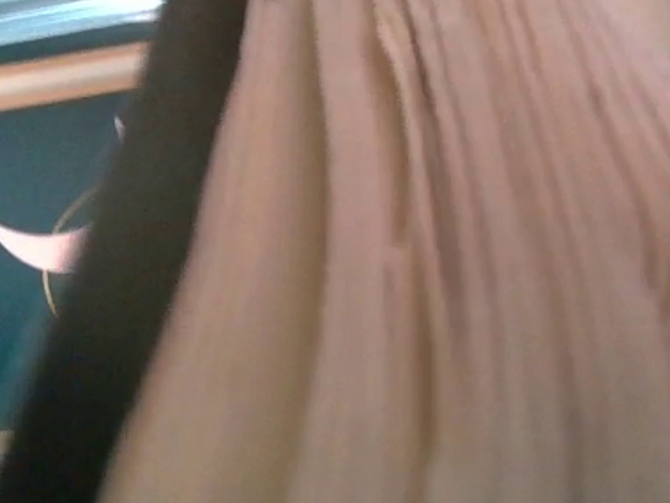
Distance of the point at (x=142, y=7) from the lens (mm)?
674 mm
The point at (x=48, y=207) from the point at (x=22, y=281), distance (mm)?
72 mm
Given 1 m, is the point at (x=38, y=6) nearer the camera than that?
yes
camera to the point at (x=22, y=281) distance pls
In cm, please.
67.5 cm
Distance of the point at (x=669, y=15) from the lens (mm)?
602 mm
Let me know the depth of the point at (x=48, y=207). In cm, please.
68.2 cm
